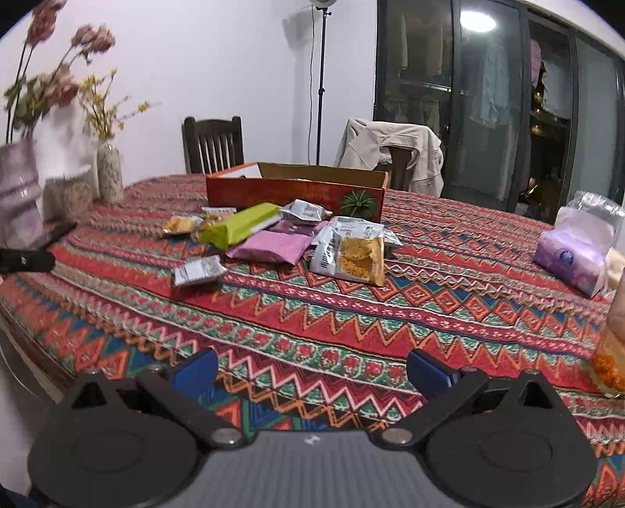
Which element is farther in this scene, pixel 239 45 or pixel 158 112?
pixel 239 45

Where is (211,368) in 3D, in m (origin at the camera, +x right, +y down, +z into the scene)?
(-0.044, 0.037, 0.117)

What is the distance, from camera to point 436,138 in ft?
3.79

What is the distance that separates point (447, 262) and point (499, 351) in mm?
177

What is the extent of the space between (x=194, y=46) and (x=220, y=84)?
25.6 cm

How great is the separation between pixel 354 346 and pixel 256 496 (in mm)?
185

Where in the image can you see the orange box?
[296, 193]

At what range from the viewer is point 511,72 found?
4.761ft

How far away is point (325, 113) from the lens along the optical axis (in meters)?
1.78

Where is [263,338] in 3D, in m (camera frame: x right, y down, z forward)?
(-0.040, 0.044, 0.222)

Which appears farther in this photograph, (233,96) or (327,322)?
(233,96)

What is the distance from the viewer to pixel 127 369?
0.18 meters

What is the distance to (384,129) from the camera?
4.008 feet

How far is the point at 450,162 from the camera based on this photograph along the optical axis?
178.5cm

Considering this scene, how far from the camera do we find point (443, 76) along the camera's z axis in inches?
66.39

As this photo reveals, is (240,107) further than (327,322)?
Yes

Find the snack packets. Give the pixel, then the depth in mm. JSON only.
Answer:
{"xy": [281, 242], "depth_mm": 338}

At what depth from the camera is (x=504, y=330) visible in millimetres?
234

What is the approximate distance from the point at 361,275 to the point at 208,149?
1075 mm
